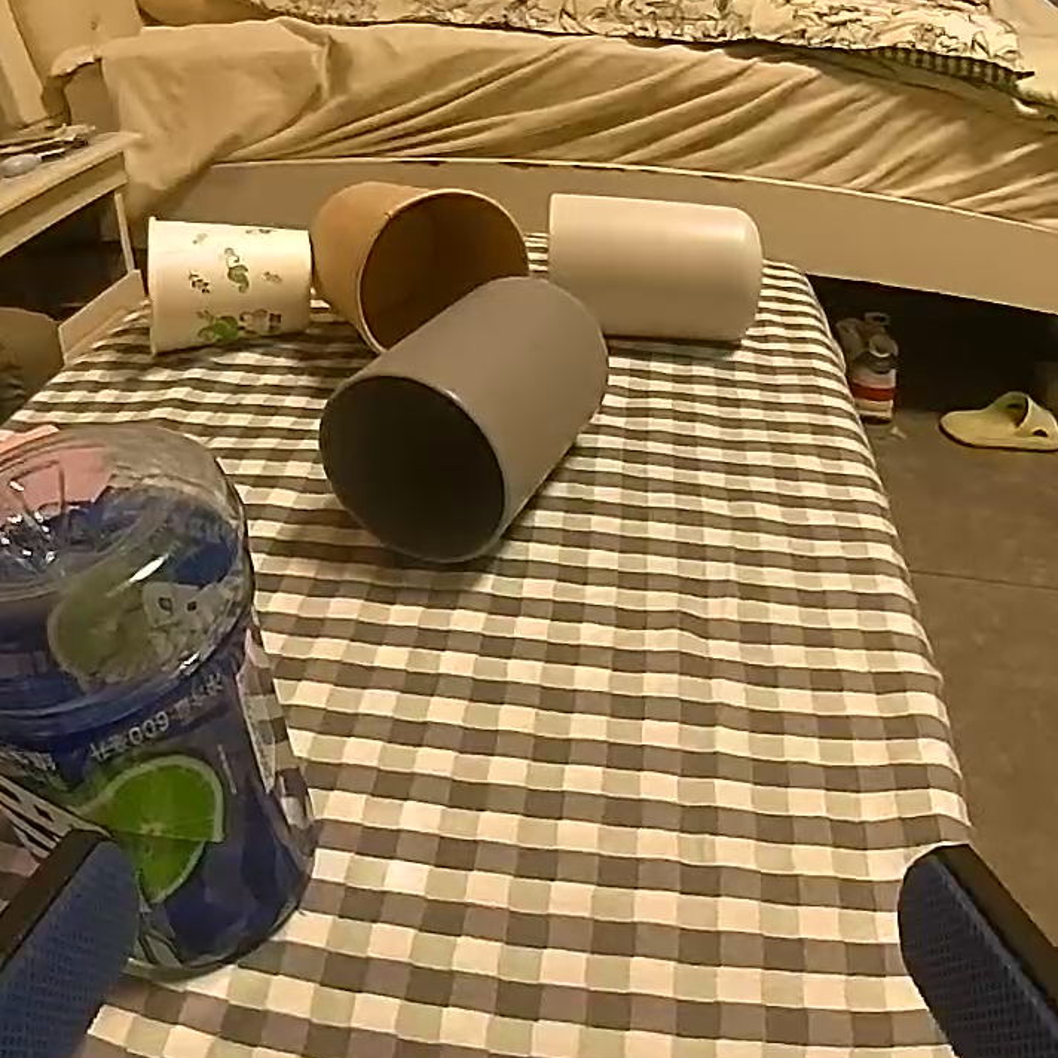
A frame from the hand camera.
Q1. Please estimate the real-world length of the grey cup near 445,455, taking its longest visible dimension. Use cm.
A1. About 11 centimetres.

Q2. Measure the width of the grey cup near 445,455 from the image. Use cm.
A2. About 6 centimetres.

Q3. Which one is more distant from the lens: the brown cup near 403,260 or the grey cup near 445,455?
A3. The brown cup.

